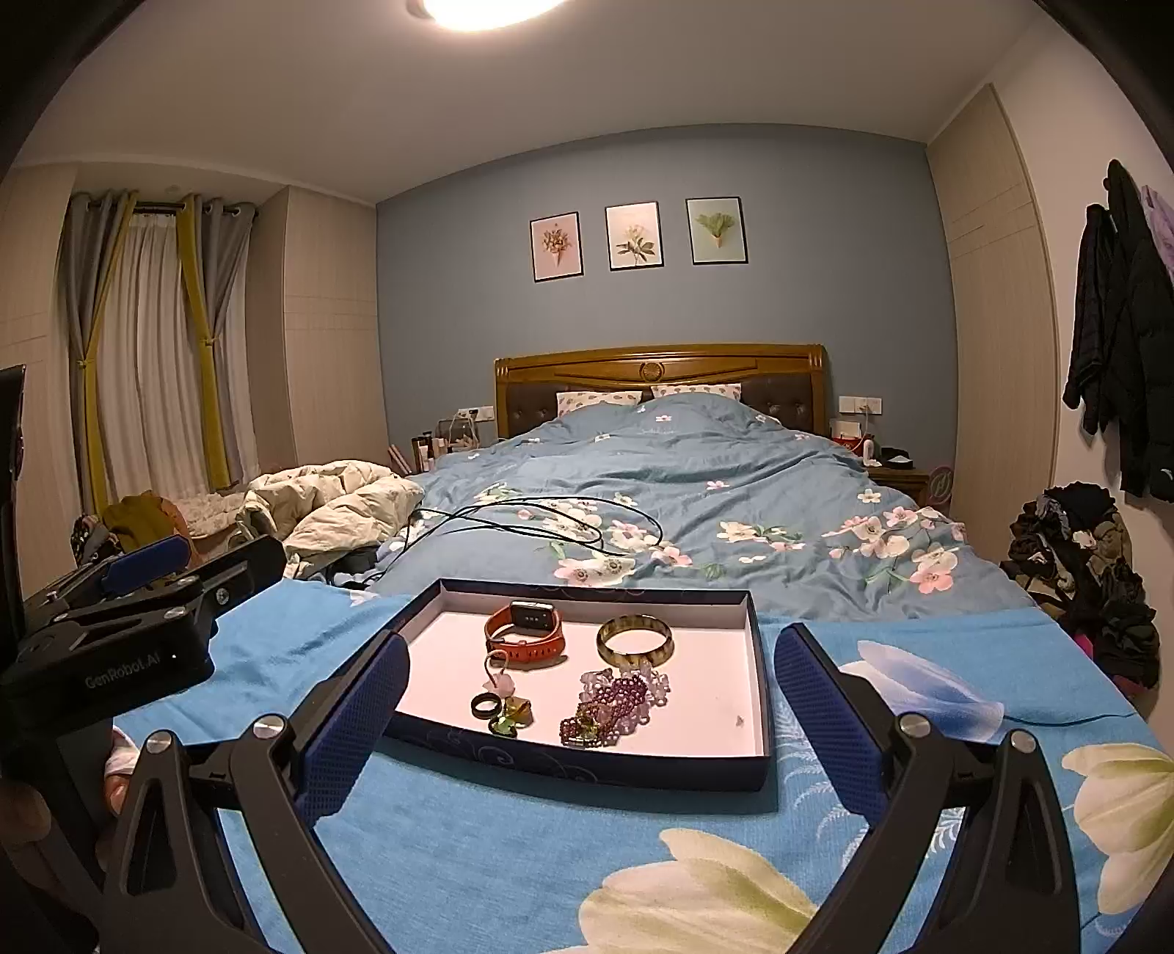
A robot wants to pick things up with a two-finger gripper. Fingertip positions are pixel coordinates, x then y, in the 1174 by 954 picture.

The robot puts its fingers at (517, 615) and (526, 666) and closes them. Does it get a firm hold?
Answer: Yes

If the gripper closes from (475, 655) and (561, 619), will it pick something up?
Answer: Yes

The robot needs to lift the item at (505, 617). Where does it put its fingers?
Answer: [[474, 645], [573, 630]]

